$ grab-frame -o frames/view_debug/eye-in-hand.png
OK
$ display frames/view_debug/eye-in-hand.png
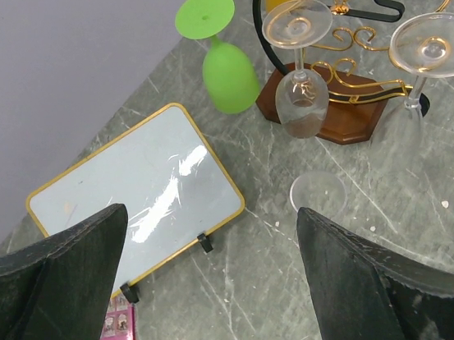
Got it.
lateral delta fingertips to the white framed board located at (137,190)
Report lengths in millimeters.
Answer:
Left 127mm
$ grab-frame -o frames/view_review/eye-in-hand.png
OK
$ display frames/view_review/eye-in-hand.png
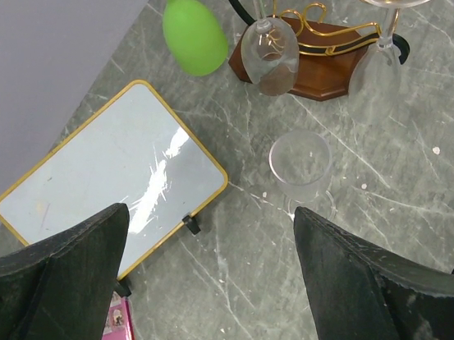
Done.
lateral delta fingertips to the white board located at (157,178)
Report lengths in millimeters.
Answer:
Left 89mm
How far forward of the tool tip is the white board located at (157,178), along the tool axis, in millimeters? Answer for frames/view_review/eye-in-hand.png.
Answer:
224mm
